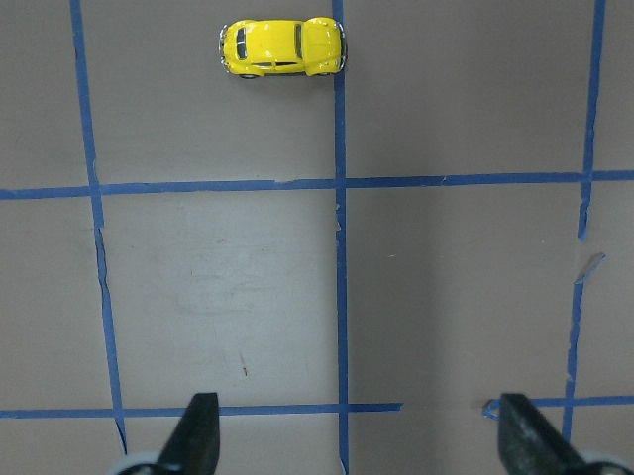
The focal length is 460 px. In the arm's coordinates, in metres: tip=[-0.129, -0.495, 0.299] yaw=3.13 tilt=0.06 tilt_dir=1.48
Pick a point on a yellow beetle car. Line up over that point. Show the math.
Yellow beetle car: at (261, 48)
Where the gripper would land: (333, 245)
Error right in the picture ≈ -0.062 m
Error up in the picture ≈ 0.182 m
Picture right, in the arm's axes = (cos(yaw), sin(yaw)) = (cos(3.13), sin(3.13)) = (-1.000, 0.012)
Picture up, in the arm's axes = (-sin(yaw), cos(yaw)) = (-0.012, -1.000)
Move = error right · picture right + error up · picture up = -0.062 · (-1.000, 0.012) + 0.182 · (-0.012, -1.000) = (0.060, -0.183) m
New position = tip + move = (-0.129, -0.495) + (0.060, -0.183) = (-0.069, -0.678) m
Distance to move = √(0.060² + (-0.183)²) = 0.193 m
Lined up already (within 0.02 m)? 0.193 ≥ 0.02, so no
